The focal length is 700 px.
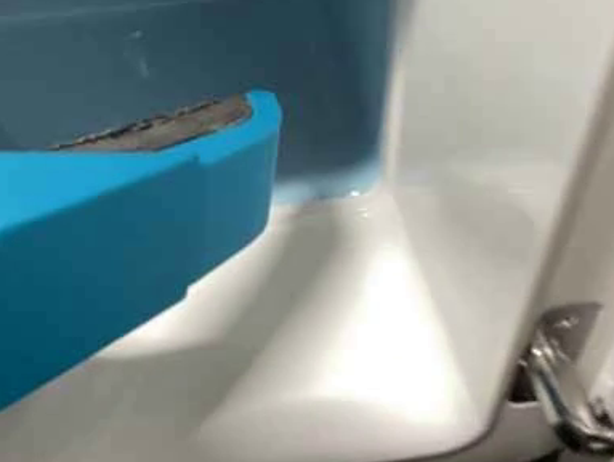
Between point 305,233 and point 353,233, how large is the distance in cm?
1.5

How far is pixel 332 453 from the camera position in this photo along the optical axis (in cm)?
17.1

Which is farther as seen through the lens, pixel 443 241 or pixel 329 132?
pixel 329 132

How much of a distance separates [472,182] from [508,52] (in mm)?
35

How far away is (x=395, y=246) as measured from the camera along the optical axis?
21.1 cm

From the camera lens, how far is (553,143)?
0.114 m

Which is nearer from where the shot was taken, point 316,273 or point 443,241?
point 443,241

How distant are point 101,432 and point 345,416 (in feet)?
0.199

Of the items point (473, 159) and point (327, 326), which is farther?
point (327, 326)

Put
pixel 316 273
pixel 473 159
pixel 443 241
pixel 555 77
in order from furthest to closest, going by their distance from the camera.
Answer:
pixel 316 273, pixel 443 241, pixel 473 159, pixel 555 77

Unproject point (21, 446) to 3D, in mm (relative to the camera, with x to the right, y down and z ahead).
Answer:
(-70, 53, 172)

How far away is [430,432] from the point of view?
174 millimetres

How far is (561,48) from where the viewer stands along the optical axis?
10.6 cm

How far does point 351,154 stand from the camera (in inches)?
9.11

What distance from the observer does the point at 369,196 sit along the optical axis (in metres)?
0.223

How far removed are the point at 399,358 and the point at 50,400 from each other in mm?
91

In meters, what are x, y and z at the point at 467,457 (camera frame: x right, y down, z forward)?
(0.039, 0.055, 0.177)

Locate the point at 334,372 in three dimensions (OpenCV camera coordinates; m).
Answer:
(0.007, 0.037, 0.185)

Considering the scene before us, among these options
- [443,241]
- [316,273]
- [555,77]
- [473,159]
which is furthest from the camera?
[316,273]

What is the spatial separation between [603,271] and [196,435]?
0.102 metres

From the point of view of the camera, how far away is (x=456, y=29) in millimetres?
145

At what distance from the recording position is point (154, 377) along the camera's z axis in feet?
0.605
